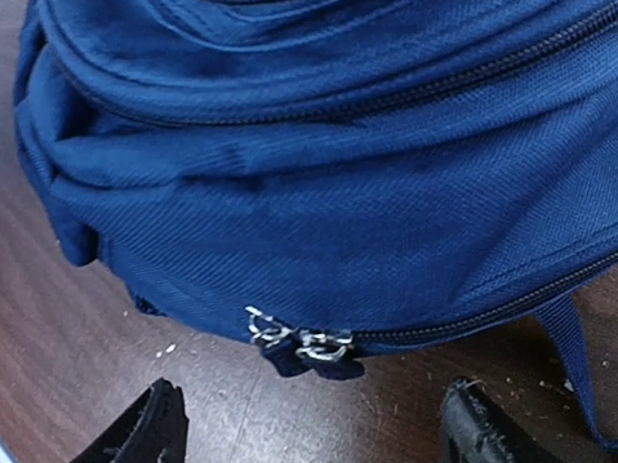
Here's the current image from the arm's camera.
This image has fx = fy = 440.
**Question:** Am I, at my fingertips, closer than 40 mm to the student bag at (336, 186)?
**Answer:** No

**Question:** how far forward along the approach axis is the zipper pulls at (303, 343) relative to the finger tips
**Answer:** Roughly 13 mm

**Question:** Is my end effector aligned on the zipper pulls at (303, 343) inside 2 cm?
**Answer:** Yes

